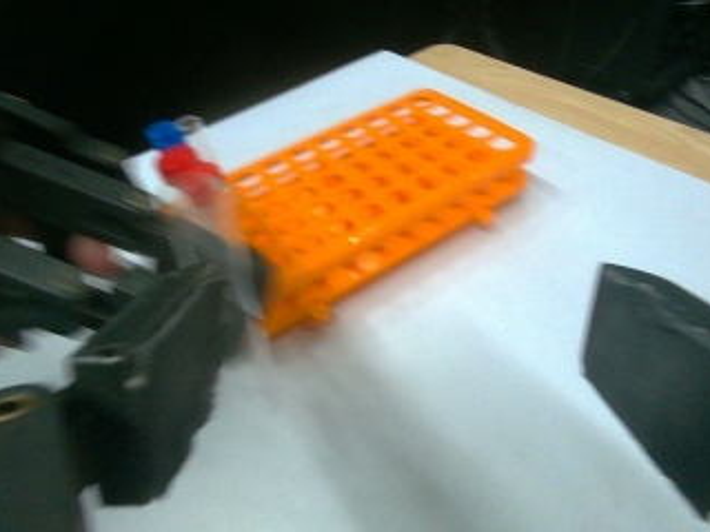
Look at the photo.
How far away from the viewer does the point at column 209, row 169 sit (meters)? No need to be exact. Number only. 0.22
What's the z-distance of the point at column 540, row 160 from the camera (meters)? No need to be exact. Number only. 0.39
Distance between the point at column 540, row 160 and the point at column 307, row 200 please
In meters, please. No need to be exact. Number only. 0.20
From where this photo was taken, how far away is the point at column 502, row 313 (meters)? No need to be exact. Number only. 0.29
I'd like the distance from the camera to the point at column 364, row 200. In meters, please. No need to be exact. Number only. 0.31
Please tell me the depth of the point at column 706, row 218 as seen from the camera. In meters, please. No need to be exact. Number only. 0.32
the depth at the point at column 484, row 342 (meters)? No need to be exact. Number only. 0.28
